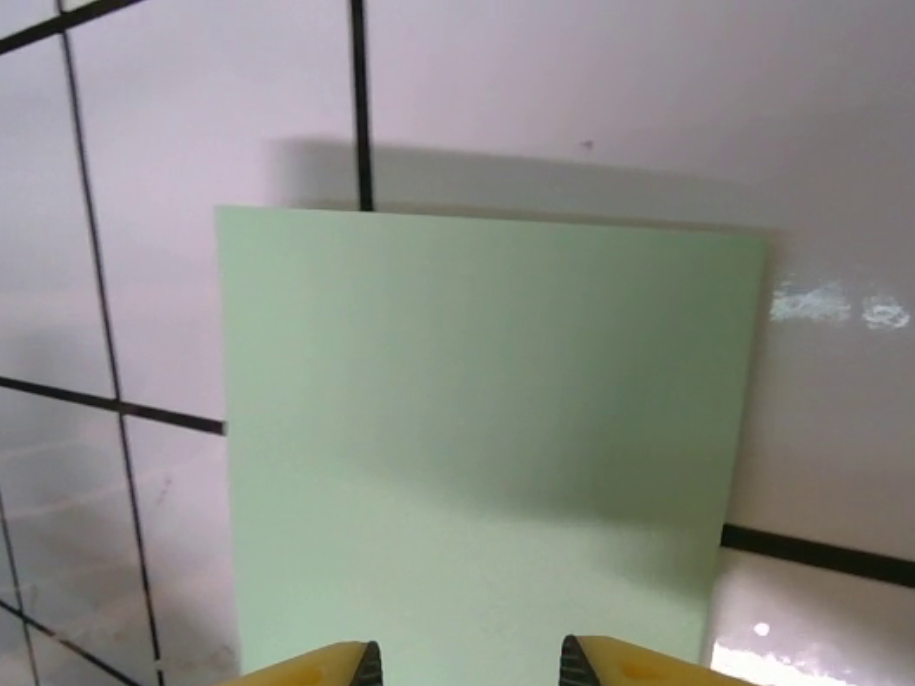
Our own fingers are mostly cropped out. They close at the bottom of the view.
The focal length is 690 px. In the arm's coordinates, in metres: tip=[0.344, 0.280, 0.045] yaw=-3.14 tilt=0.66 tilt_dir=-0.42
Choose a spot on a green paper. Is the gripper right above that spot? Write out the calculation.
Green paper: pixel (473, 465)
Spot straight below the gripper: (582, 583)
Gap right in the picture: about -0.022 m
Gap up in the picture: about 0.019 m
Picture right, in the arm's axes = (cos(yaw), sin(yaw)) = (cos(-3.14), sin(-3.14)) = (-1.000, -0.002)
Picture up, in the arm's axes = (-sin(yaw), cos(yaw)) = (0.002, -1.000)
Move = gap right * picture right + gap up * picture up = -0.022 * (-1.000, -0.002) + 0.019 * (0.002, -1.000) = (0.022, -0.019) m
Target = tip + move = (0.344, 0.280) + (0.022, -0.019) = (0.366, 0.261) m
Length of the move = sqrt(0.022^2 + (-0.019)^2) = 0.029 m
Lined up (within 0.02 m)? 0.029 >= 0.02, so no
